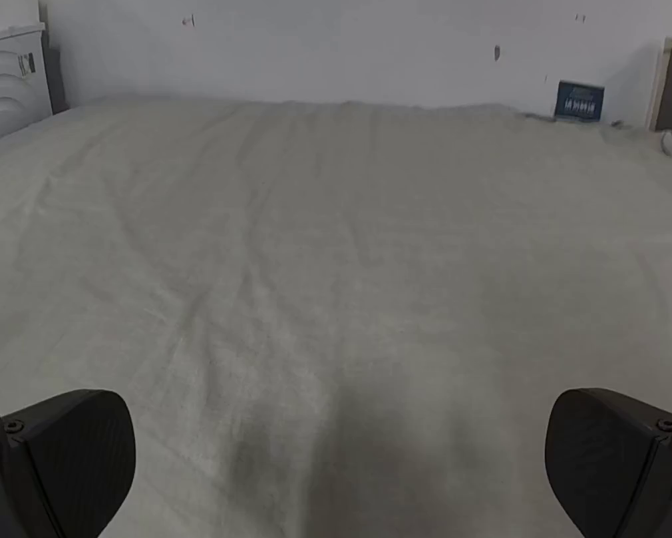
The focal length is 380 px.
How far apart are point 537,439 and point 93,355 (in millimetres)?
342

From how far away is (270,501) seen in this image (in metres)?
0.199

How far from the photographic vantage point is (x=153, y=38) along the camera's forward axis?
1.010 meters

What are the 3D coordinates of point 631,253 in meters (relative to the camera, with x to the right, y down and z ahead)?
(0.367, -0.004, 0.377)

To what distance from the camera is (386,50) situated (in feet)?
3.188

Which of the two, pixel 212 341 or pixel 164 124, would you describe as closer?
pixel 212 341

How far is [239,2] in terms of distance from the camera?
3.036ft

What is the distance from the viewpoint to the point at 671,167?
595mm

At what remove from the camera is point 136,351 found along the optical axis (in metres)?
0.278

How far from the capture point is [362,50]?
98.0 cm

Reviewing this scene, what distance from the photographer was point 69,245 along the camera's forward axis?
38.5cm

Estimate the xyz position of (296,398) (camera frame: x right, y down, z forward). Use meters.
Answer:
(-0.028, 0.092, 0.258)

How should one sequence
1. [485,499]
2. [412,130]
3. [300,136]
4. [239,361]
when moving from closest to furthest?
[485,499], [239,361], [300,136], [412,130]

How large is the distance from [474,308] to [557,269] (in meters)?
0.124

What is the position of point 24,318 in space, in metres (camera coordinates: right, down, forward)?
(-0.302, 0.062, 0.288)

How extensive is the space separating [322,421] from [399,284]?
0.512 feet

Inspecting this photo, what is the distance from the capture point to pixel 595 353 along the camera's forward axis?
276 mm

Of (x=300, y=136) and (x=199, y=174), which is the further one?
(x=300, y=136)

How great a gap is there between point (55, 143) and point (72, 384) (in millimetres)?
731

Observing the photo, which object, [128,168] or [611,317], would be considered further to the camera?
[128,168]

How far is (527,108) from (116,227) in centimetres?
115.2

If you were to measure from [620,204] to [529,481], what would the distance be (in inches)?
18.85

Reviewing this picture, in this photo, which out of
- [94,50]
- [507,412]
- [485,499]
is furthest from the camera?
[94,50]
